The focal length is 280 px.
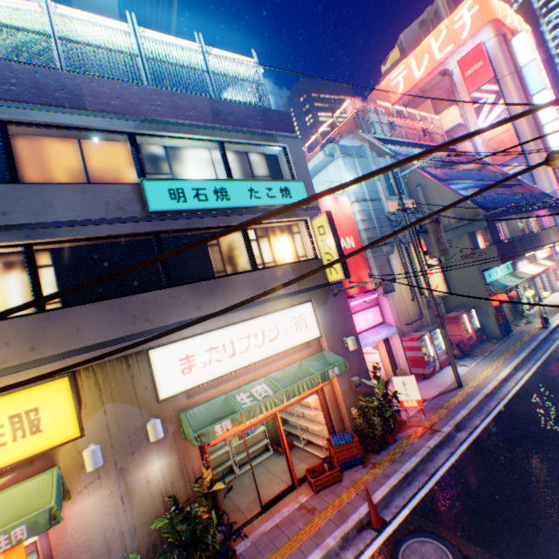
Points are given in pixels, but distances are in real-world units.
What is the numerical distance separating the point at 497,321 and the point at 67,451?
20.8m

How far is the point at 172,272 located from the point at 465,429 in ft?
35.6

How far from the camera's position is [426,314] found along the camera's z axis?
16312mm

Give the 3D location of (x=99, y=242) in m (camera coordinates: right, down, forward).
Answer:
(-4.75, -0.98, 7.37)

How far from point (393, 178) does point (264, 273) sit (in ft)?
26.3

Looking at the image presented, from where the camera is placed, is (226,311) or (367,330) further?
(367,330)

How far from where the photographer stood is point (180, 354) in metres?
7.41

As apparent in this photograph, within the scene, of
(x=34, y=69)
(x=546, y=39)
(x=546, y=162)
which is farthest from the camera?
(x=546, y=39)

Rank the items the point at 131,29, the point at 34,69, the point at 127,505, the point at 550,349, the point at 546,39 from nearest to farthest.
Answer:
the point at 127,505, the point at 34,69, the point at 131,29, the point at 550,349, the point at 546,39

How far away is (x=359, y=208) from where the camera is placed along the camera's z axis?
14.5 metres

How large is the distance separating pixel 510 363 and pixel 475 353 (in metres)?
2.52

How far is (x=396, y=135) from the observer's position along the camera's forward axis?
26969 millimetres

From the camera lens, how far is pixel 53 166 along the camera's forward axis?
23.9 feet

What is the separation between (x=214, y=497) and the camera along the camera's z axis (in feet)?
23.3

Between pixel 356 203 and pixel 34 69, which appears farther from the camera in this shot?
pixel 356 203

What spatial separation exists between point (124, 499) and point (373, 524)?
19.2 feet

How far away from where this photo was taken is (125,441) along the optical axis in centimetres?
655

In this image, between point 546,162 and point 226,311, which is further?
point 546,162

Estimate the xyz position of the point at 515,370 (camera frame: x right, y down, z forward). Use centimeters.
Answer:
(1054, 407, 1247)

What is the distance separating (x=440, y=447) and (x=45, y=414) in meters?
10.7

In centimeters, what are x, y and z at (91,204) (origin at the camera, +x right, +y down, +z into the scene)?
(-470, -186, 697)

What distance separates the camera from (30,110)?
265 inches

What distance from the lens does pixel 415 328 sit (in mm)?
15477
